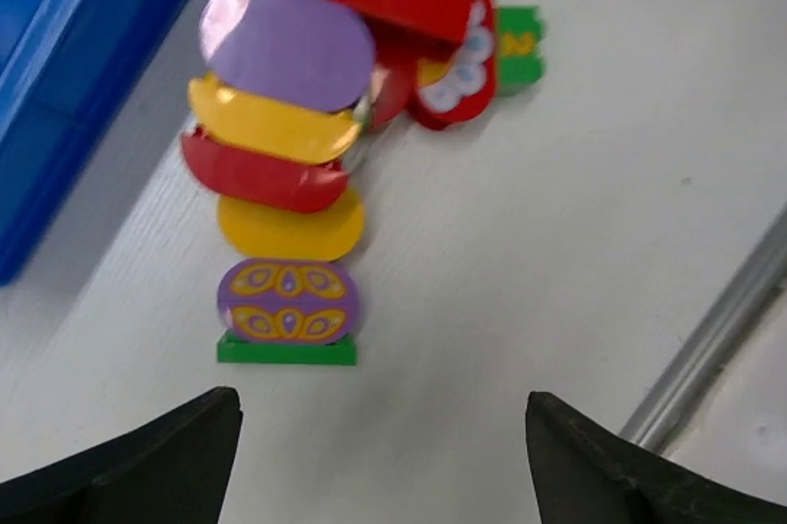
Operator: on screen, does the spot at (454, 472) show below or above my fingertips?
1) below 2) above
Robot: 1
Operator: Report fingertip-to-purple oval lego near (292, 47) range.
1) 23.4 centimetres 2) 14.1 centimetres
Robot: 2
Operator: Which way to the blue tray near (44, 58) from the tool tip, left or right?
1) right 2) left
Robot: 2
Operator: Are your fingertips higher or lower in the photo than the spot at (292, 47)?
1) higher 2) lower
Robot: 2
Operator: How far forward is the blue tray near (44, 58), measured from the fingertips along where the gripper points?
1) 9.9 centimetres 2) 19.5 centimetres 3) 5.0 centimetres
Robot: 1
